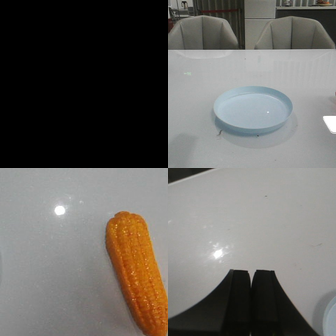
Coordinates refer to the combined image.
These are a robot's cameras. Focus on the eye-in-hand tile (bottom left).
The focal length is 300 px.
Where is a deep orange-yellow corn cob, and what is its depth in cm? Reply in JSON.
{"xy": [138, 274], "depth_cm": 29.0}
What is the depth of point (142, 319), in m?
0.29
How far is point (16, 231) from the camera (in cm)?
35.1
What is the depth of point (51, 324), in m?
0.32
